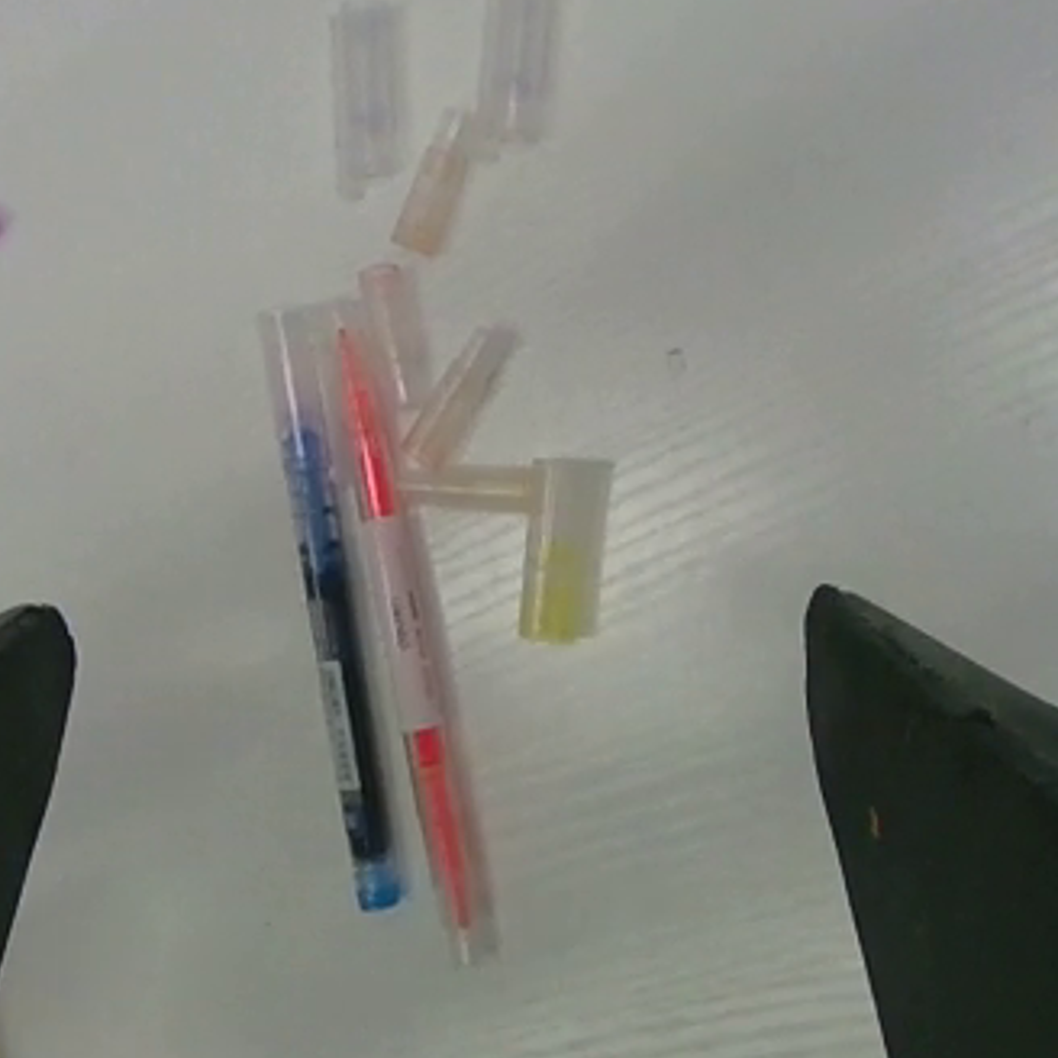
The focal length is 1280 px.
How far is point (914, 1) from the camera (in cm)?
24.7
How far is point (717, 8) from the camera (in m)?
0.264
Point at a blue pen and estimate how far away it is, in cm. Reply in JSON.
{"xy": [301, 330], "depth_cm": 30.6}
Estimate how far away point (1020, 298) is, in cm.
23.9
